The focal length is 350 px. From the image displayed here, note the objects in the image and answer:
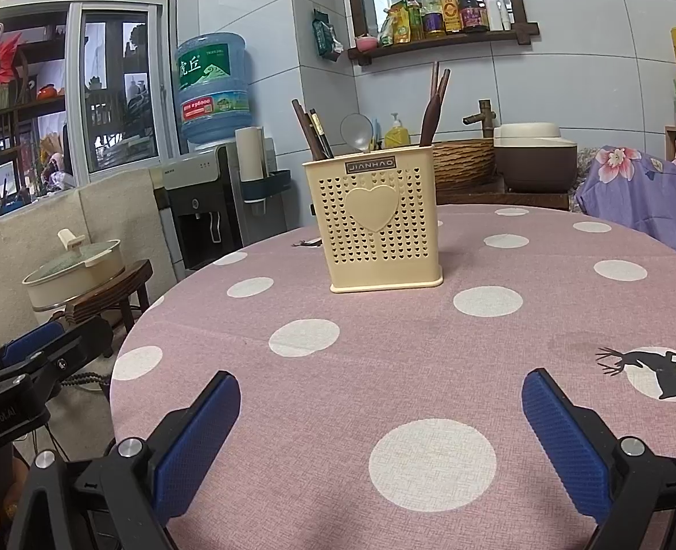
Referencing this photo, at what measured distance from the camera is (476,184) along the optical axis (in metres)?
0.99

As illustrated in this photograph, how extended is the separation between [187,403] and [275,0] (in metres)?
1.31

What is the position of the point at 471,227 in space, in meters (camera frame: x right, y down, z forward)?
(0.233, -0.084, 0.586)

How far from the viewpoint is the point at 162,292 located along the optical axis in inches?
47.52

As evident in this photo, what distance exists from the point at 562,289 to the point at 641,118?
1.20m

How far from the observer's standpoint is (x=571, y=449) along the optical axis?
67 millimetres

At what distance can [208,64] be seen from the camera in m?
0.96

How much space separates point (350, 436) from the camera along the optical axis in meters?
0.20

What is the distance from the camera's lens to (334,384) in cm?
25.9

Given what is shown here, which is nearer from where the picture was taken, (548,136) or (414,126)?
(548,136)

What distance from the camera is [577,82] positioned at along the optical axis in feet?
3.09

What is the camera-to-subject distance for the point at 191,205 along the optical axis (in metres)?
1.12

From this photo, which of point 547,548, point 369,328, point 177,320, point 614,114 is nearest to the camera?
point 547,548

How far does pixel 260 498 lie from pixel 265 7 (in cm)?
141.0

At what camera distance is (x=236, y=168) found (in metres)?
1.06

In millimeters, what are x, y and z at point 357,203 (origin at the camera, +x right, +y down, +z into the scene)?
(20, -77, 373)

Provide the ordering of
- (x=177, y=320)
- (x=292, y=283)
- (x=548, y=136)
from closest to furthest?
(x=177, y=320) < (x=292, y=283) < (x=548, y=136)

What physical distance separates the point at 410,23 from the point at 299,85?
1.684 feet

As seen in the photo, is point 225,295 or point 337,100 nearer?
point 225,295

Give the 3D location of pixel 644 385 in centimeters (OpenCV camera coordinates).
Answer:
(20.5, 7.8, 16.4)

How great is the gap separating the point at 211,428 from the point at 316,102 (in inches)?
49.50

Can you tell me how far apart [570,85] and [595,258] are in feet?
3.43

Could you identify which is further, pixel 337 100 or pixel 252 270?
pixel 337 100
